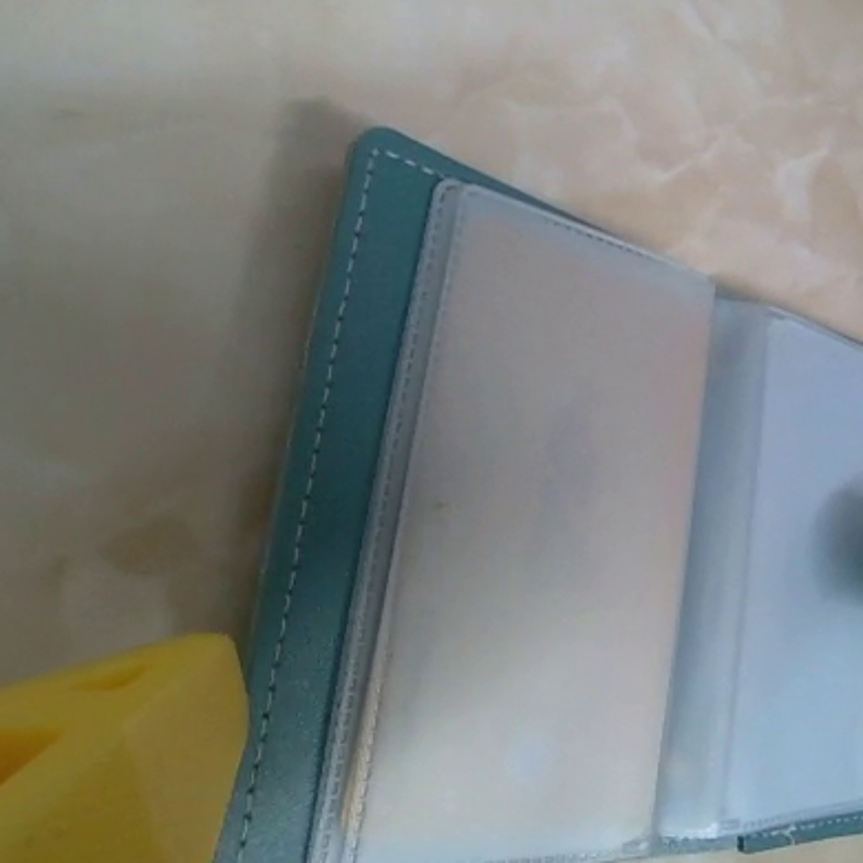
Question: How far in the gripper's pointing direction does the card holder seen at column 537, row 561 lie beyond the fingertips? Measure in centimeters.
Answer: 3.6

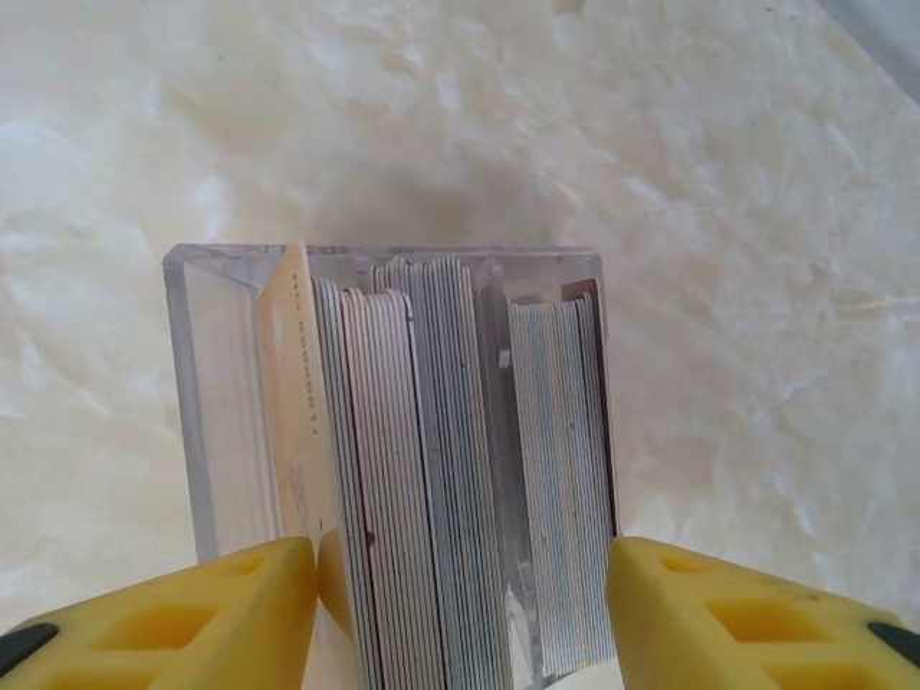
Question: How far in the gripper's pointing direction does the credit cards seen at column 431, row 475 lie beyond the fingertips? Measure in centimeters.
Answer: 1.8

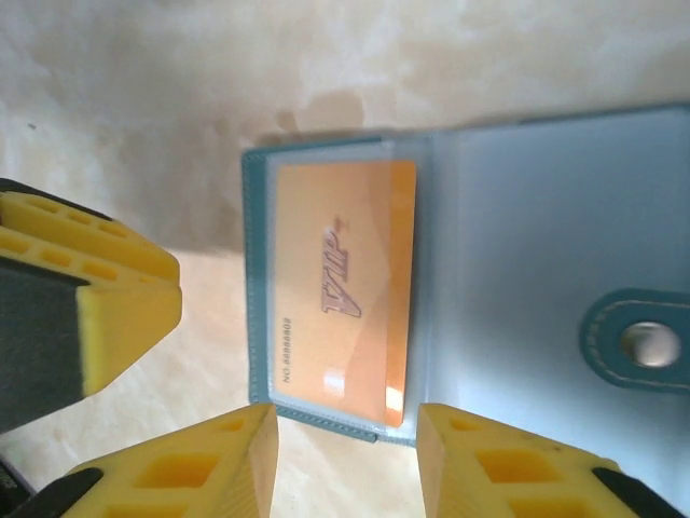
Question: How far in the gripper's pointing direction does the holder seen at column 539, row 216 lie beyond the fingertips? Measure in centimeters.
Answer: 3.6

